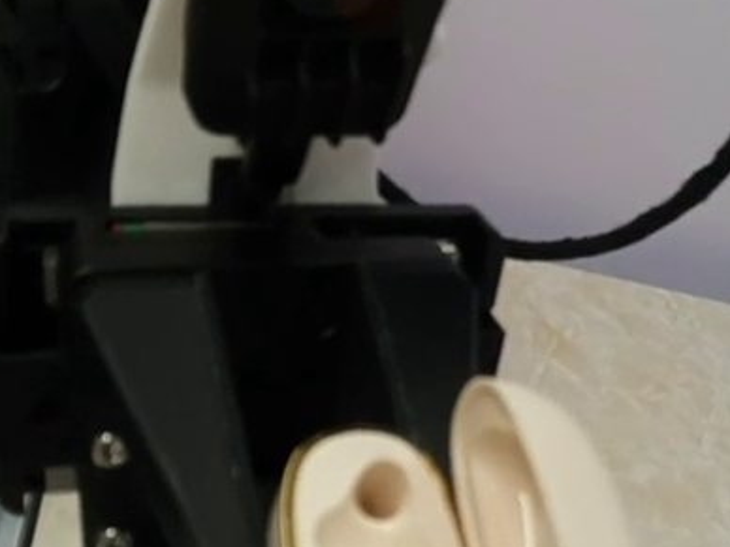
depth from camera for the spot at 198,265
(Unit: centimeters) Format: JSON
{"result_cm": 16}
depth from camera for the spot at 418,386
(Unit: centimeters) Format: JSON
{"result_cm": 15}
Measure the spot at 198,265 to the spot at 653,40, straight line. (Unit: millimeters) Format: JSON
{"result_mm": 578}
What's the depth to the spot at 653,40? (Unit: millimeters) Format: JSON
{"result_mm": 658}
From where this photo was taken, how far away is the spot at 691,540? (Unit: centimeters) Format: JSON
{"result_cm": 54}
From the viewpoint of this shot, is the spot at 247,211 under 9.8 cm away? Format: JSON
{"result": false}
